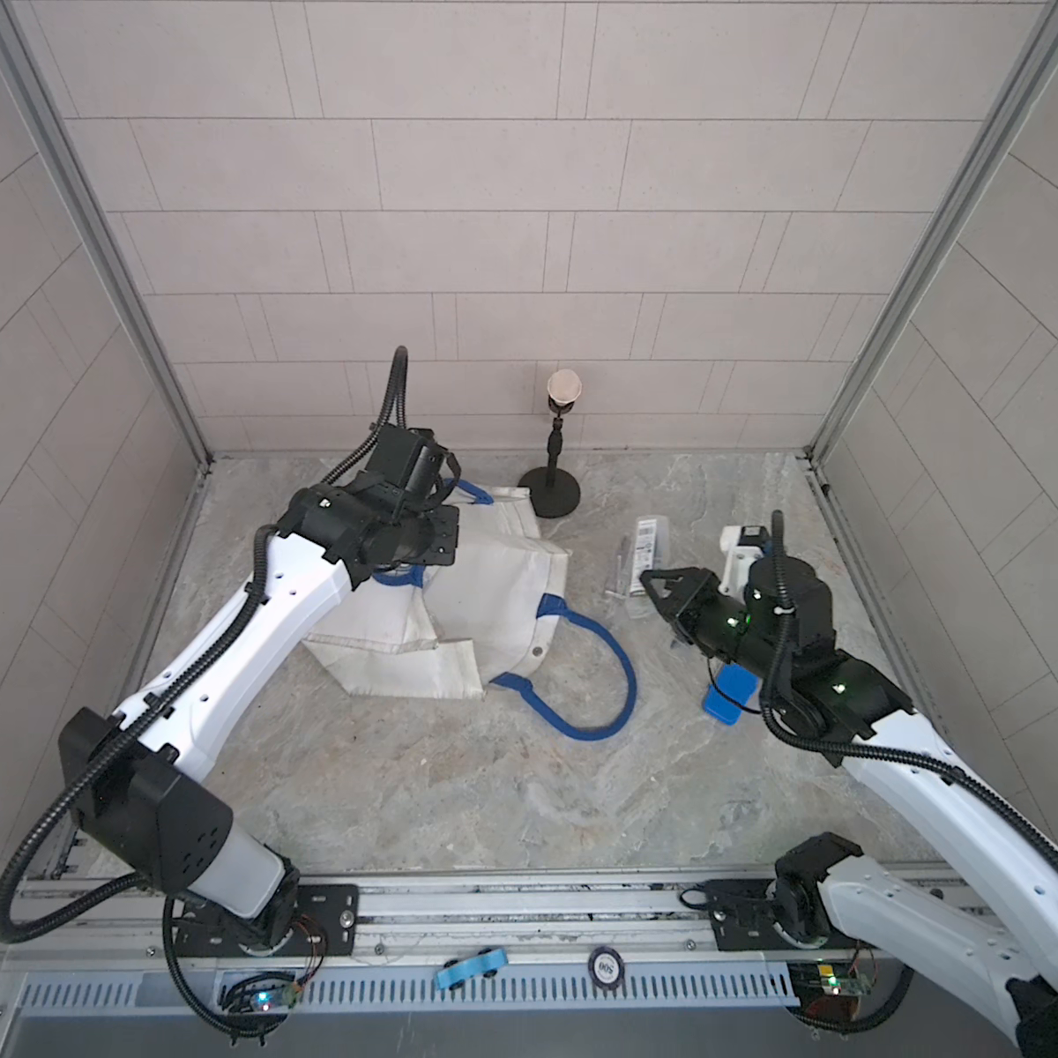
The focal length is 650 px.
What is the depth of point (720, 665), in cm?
94.6
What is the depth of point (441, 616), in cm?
96.5
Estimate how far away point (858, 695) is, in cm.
54.2
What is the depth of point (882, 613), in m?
1.057
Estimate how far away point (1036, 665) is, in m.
0.779
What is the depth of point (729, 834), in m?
0.806
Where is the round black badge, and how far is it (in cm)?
(606, 964), 71.2 cm
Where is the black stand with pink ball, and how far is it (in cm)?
(563, 387), 94.8 cm
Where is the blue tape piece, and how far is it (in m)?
(495, 960), 0.699 m
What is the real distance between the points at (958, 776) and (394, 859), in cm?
59.9
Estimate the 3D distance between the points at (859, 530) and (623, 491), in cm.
42.4
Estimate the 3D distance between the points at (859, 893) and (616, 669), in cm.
39.8
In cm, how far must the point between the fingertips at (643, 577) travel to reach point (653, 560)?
2.5
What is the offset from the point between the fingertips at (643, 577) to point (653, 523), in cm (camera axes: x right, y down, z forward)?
2.1, -6.4, 3.3
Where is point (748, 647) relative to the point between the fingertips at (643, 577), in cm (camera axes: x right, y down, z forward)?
6.6, 5.1, -14.4
